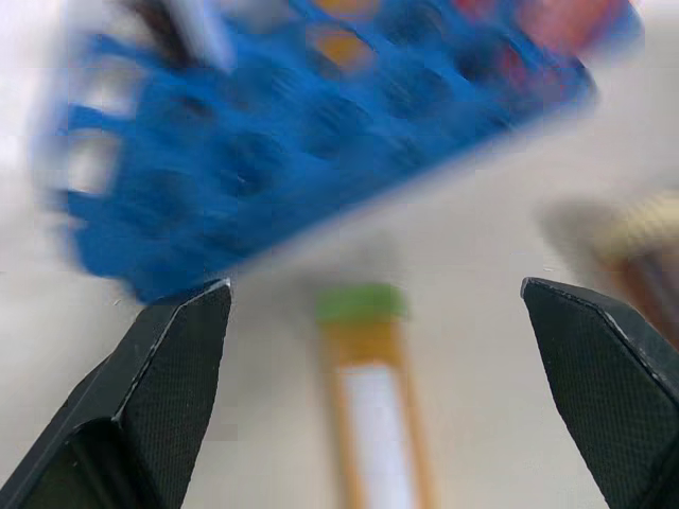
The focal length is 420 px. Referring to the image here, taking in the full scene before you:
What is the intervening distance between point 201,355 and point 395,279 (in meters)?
0.11

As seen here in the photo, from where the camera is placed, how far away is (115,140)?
6.57 inches

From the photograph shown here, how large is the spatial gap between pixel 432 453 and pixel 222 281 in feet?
0.35

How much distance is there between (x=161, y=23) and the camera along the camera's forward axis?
164mm

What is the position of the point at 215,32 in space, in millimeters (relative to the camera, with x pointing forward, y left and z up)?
(177, 53, 95)

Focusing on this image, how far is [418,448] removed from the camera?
15.7 cm

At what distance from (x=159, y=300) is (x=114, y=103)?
130 millimetres

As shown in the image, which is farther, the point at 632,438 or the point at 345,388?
the point at 345,388

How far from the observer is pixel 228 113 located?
0.547ft

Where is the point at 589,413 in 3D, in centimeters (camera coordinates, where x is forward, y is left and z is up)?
(7.5, -4.5, -2.8)

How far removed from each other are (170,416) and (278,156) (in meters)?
0.11

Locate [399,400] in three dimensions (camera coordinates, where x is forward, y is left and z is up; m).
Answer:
(0.163, -0.022, -0.056)

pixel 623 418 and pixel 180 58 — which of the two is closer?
pixel 623 418

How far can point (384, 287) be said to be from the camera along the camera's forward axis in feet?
0.59

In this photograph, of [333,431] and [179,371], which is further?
[333,431]

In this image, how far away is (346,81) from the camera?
0.17m

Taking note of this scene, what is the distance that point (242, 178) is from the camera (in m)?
0.16

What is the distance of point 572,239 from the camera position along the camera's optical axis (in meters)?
0.18

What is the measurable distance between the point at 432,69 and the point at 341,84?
0.123 feet

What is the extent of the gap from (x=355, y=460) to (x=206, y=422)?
0.09 m

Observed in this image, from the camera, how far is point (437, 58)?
172 mm
